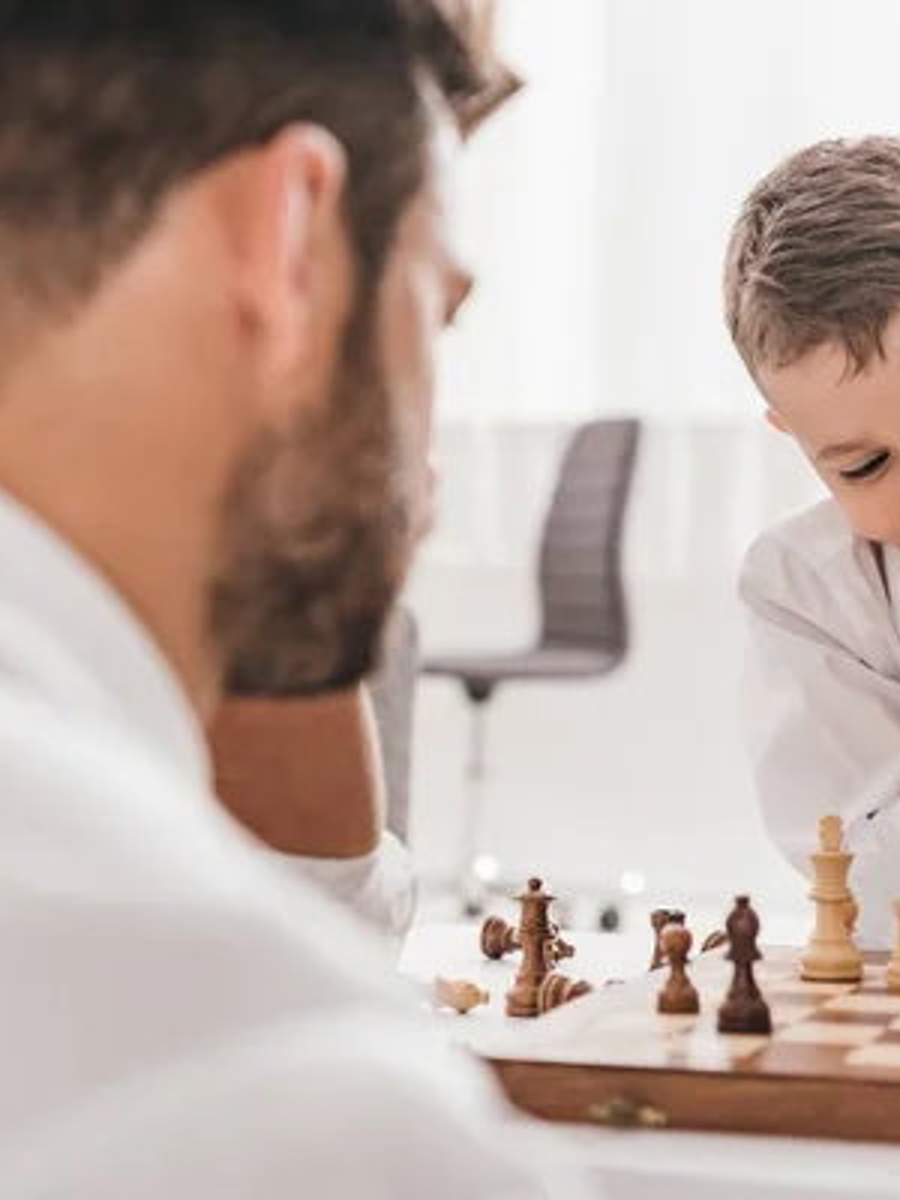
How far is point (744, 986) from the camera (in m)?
1.27
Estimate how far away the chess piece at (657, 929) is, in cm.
157.8
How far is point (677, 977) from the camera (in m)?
1.32
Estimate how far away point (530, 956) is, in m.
1.55
